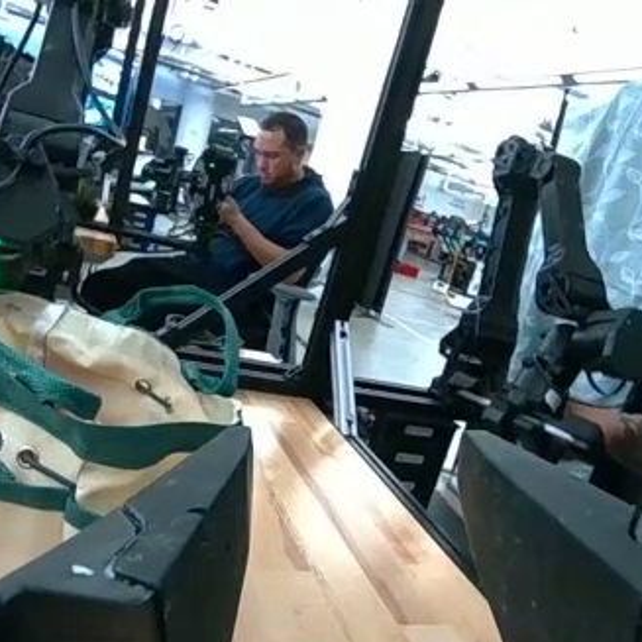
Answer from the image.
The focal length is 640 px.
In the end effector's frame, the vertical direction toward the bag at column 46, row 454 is down.
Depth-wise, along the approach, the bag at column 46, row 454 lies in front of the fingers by 12.9 centimetres.
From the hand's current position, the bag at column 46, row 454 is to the left.
